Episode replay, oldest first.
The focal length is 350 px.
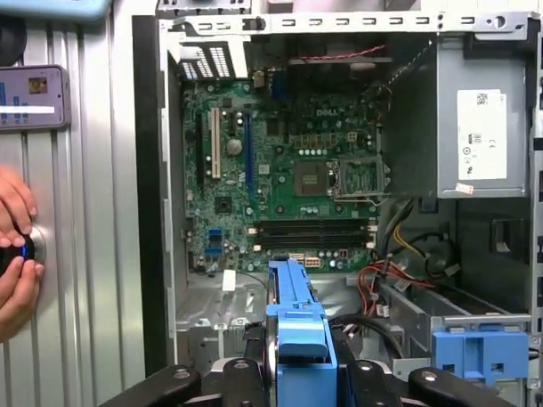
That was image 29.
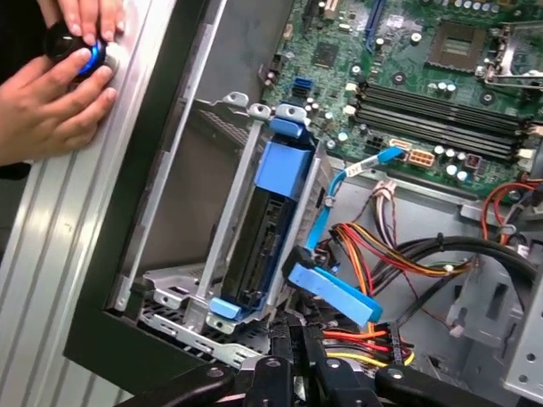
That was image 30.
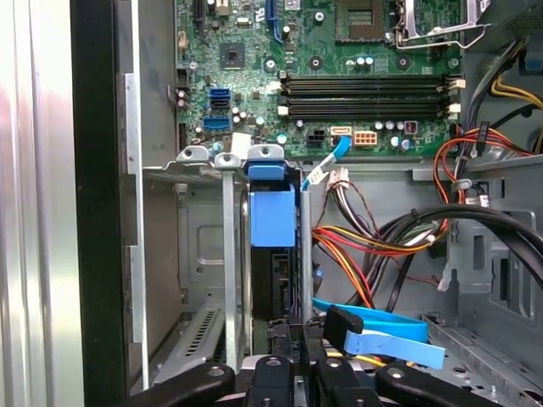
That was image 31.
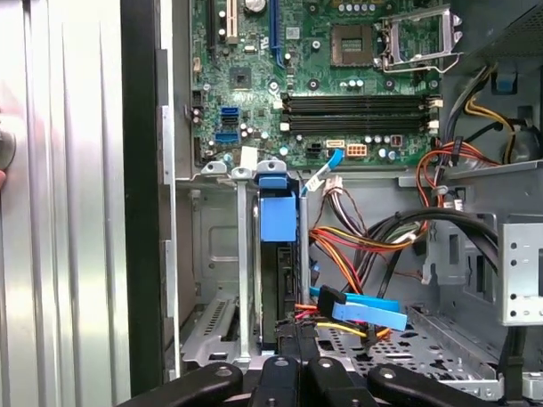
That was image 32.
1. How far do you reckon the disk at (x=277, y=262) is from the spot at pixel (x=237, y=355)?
roughly 6.6cm
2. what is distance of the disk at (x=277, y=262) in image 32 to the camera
roughly 21.8cm
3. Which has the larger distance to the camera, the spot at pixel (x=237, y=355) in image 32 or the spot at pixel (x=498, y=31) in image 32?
the spot at pixel (x=498, y=31) in image 32
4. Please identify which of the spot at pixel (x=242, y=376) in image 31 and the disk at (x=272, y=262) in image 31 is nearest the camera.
the spot at pixel (x=242, y=376) in image 31
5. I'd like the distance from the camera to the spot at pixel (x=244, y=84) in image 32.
roughly 35.6cm
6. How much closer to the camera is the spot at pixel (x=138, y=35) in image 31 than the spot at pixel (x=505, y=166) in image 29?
15.0cm
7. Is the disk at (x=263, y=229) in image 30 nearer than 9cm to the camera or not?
nope
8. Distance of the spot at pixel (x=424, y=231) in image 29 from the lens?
roughly 46.1cm
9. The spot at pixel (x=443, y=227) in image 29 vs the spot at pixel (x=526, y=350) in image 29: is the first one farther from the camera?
yep
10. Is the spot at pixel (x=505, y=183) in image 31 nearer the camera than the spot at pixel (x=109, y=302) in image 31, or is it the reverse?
the spot at pixel (x=109, y=302) in image 31
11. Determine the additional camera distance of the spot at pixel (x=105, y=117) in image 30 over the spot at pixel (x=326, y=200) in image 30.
roughly 15.4cm
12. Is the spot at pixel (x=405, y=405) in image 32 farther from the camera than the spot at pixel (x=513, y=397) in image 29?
nope
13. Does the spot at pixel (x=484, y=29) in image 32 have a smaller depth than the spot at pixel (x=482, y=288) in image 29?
yep
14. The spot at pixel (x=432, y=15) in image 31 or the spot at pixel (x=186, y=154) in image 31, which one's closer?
the spot at pixel (x=186, y=154) in image 31
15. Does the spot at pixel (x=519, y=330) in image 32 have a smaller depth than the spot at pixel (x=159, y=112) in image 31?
yep
